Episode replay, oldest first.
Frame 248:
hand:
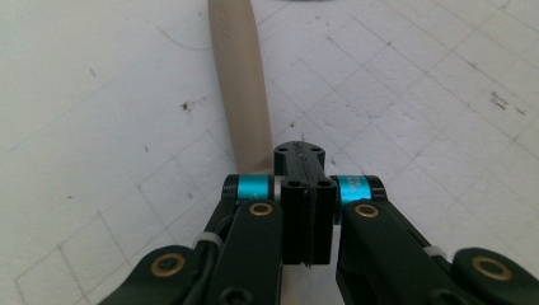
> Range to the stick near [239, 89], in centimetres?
11.4
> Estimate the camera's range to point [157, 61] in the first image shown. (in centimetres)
14.6
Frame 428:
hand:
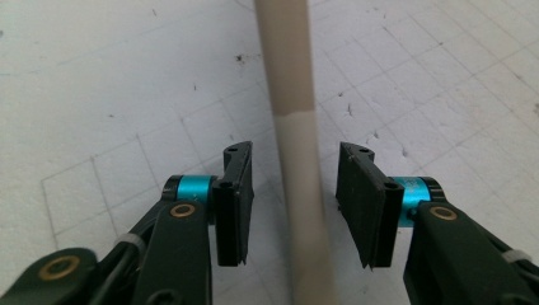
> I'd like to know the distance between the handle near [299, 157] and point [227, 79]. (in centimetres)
5.3
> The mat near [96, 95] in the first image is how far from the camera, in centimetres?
14.1
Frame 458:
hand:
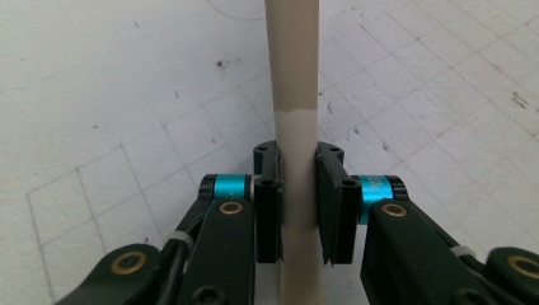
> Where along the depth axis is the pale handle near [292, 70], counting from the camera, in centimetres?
8.2
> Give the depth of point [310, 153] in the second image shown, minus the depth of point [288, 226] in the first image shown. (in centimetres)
4.4
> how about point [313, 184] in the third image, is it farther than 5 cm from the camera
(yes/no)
yes
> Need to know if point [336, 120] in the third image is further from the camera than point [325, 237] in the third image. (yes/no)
yes
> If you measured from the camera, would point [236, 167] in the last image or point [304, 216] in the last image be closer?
point [304, 216] in the last image
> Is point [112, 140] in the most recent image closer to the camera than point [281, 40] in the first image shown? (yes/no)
yes
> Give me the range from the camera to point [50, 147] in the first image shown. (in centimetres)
13.3
